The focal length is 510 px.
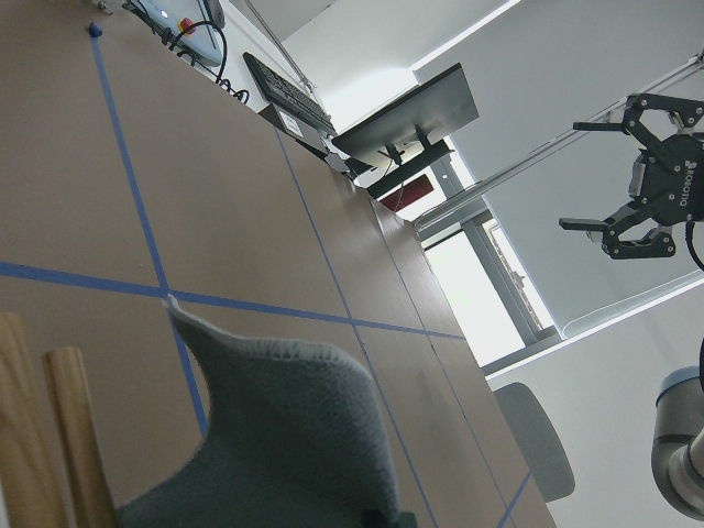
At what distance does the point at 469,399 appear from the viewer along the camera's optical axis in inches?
47.64

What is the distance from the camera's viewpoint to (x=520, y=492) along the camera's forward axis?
1204 millimetres

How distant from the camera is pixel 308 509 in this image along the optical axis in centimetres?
17.3

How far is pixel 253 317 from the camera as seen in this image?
0.567 metres

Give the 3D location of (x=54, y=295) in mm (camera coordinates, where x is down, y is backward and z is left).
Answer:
(20, -356, 208)

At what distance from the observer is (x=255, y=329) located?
55.8 centimetres

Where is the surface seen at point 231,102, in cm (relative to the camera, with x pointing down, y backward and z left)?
(-26.5, -82.6, 19.5)

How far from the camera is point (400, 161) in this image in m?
1.415

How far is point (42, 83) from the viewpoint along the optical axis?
0.453 meters

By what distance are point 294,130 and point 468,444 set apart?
2.548 feet

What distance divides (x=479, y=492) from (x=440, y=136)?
92.3 centimetres

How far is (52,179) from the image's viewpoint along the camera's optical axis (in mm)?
407

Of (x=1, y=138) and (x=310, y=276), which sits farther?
(x=310, y=276)

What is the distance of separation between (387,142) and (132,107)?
2.646ft

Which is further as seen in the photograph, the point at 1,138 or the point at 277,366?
the point at 1,138

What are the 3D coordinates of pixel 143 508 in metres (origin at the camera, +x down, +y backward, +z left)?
(0.086, -0.181, 0.074)

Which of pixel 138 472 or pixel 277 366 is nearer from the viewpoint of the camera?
pixel 277 366

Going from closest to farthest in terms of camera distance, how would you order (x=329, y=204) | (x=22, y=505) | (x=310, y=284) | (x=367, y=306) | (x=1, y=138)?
(x=22, y=505) → (x=1, y=138) → (x=310, y=284) → (x=367, y=306) → (x=329, y=204)

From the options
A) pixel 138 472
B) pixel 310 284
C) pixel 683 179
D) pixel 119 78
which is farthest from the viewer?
pixel 310 284

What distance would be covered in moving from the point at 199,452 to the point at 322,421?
0.058m

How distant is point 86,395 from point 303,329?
443 millimetres

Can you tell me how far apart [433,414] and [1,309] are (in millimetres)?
761

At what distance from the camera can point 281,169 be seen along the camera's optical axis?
87.0 centimetres
